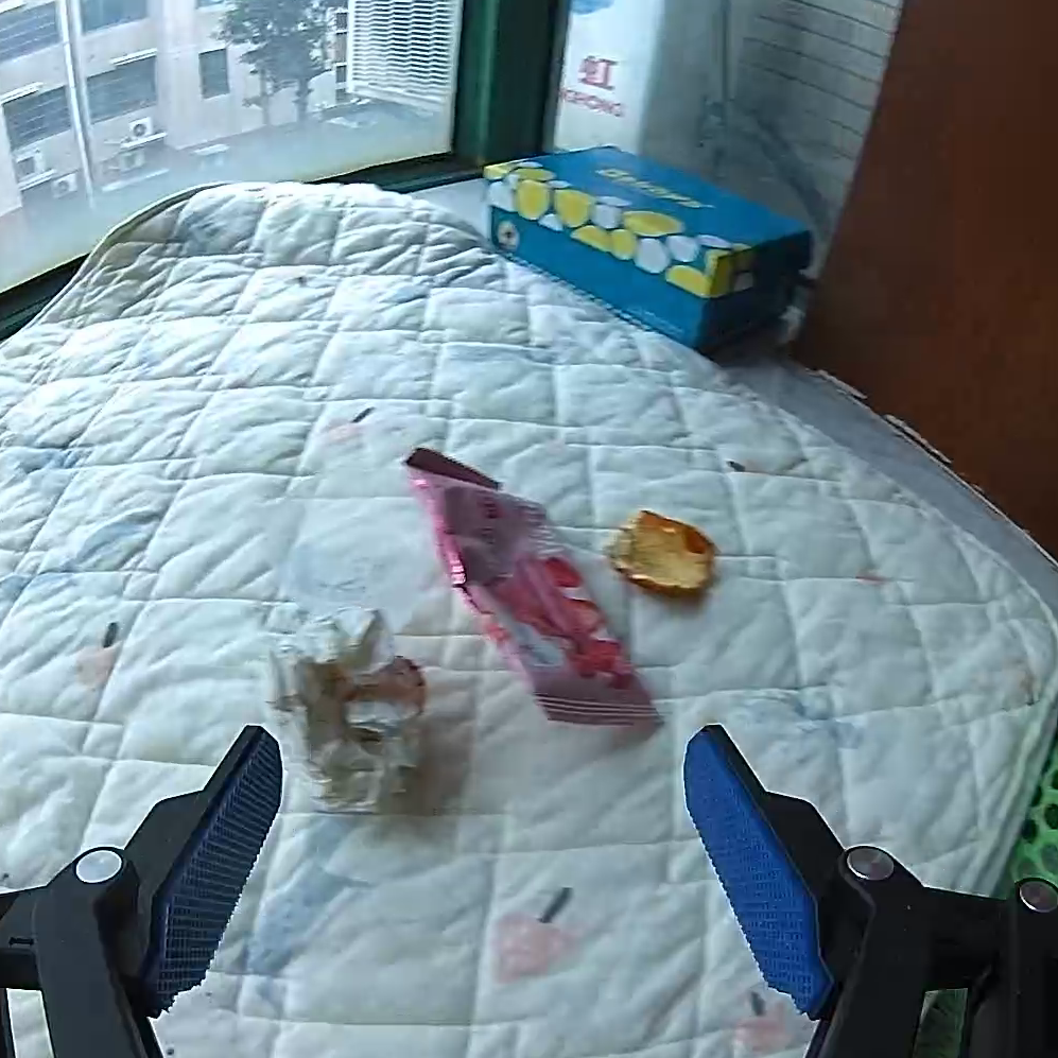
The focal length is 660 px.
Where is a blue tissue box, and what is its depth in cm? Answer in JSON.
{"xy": [643, 241], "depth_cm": 39.1}
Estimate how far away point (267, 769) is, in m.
0.11
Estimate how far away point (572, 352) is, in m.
0.41
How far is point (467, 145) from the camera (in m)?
0.66
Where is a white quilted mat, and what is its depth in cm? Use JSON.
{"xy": [56, 589], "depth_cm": 27.3}
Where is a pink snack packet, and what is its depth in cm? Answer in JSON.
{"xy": [534, 599], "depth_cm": 25.6}
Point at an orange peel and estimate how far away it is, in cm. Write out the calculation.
Location: (663, 554)
Opposite edges: (650, 592), (675, 518)
Span in pixels = sqrt((675 - 650)**2 + (592 - 518)**2) = 78 px
Actual span ~ 3.5 cm
Depth = focal length * actual span / span in pixels = 660 * 3.5 / 78 = 29.6 cm
